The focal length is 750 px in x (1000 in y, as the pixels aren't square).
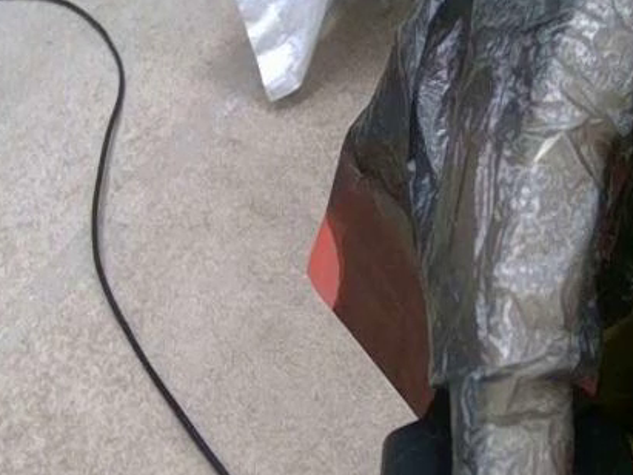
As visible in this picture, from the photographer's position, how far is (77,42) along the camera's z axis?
1.090m

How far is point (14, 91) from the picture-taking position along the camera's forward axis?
1047 mm

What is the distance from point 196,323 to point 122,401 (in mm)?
87

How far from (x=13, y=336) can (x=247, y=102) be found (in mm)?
326

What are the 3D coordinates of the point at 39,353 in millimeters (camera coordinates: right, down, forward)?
(-263, 86, 762)

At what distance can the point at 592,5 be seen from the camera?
134 mm

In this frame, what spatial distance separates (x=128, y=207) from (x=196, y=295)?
0.488 feet

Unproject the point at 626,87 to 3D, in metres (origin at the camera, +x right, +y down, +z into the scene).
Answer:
(0.056, -0.021, 0.132)

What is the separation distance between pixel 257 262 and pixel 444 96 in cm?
62.6

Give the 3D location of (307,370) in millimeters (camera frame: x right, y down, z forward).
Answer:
(-8, 90, 675)

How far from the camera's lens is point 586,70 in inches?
5.15

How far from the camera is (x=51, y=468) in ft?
2.216

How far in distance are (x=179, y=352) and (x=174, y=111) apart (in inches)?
11.78

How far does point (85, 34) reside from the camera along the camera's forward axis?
3.601 feet

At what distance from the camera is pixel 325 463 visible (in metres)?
0.614

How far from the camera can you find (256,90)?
940 millimetres

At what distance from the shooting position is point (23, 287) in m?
0.822
